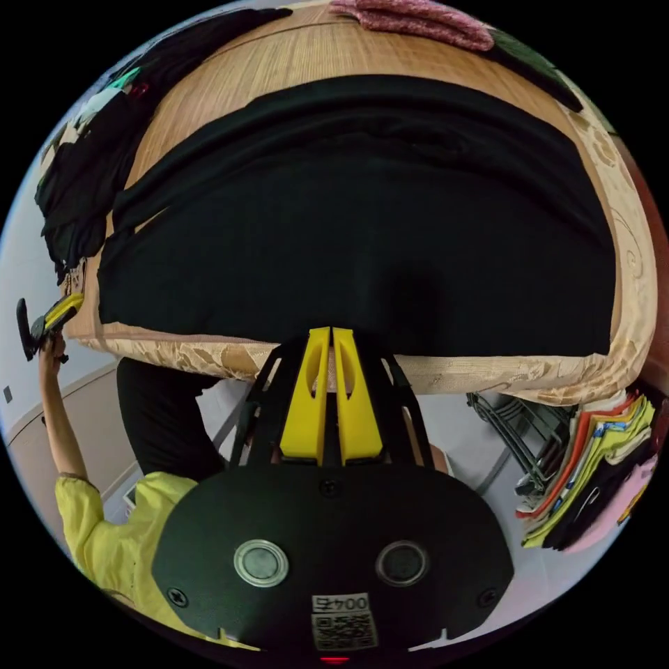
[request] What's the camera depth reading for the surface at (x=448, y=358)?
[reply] 20.3 cm.
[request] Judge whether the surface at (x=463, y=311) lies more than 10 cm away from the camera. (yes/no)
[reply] Yes
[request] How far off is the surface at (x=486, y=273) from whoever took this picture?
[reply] Depth: 17.1 cm.
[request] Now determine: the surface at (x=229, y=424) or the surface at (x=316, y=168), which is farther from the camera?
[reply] That would be the surface at (x=229, y=424).
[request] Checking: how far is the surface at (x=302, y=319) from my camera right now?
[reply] Close to 21.2 cm.
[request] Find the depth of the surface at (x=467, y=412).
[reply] 93.5 cm from the camera.
